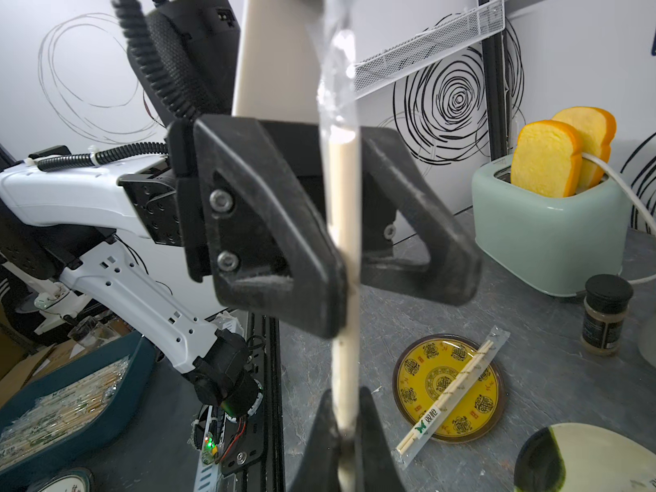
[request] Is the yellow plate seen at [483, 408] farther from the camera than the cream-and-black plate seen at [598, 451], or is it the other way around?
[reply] Of the yellow plate seen at [483, 408] and the cream-and-black plate seen at [598, 451], the camera is farther from the yellow plate.
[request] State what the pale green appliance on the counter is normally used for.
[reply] It is normally used for toasting slices of bread.
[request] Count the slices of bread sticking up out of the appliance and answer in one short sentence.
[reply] There are two slices of bread.
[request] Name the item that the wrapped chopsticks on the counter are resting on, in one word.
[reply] Plate
